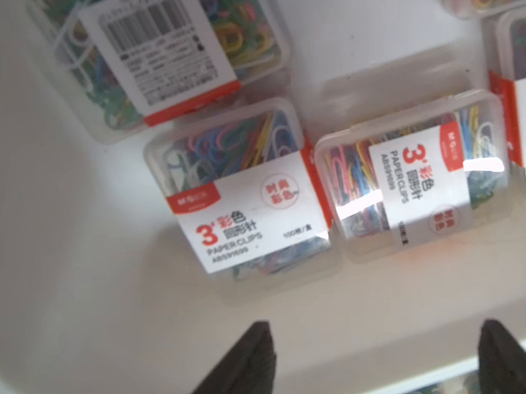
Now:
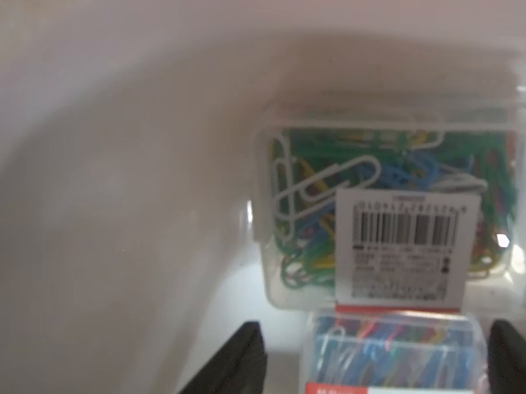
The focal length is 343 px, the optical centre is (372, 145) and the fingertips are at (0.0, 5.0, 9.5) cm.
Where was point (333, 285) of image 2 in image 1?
[130, 101]
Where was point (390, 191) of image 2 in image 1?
out of view
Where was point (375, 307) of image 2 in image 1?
[174, 107]
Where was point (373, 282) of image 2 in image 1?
[156, 84]
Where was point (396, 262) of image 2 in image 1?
[160, 57]
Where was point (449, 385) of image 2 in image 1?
[276, 154]
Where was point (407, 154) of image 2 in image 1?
out of view
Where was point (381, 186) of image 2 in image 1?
out of view
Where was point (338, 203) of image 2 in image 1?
[84, 24]
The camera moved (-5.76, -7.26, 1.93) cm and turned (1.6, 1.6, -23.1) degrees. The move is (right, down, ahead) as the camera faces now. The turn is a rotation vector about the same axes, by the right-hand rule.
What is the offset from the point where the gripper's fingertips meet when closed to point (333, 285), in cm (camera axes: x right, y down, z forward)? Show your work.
Match in image 1: (130, 101)
Lens distortion: small
Without the rotation = (130, 101) rotated by (-1.6, -1.6, 23.1) degrees = (153, 15)
Disparity in y = 15 - 285 = -270 px
Pixels from centre = 15 - 145 = -130 px
Depth = (focal length * move down - pixels from centre * move ahead) / disparity = (343 * (-7.26) - (-130) * 1.93) / (-270) = (-2490.18 - (-250.9)) / (-270) = -2239.28 / (-270) = 8.3 cm
Right of the camera: about -1.0 cm
Down from the camera: about 3.2 cm
Offset = (right, down, depth) - fingertips = (-1.0, 3.2, 8.3) - (0.0, 5.0, 9.5) = (-1.0, -1.8, -1.2) cm
Between the fingers? no
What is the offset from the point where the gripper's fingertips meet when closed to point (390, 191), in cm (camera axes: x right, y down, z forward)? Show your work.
Match in image 1: out of view, so can't triangulate
Depth by eye: about 8.0 cm
Right of the camera = (x - centre x) * depth / focal length = (390 - 372) * 8.0 / 343 = 0.4 cm
Down from the camera = (y - centre y) * depth / focal length = (191 - 145) * 8.0 / 343 = 1.1 cm
Offset = (right, down, depth) - fingertips = (0.4, 1.1, 8.0) - (0.0, 5.0, 9.5) = (0.4, -3.9, -1.5) cm
Between the fingers? no
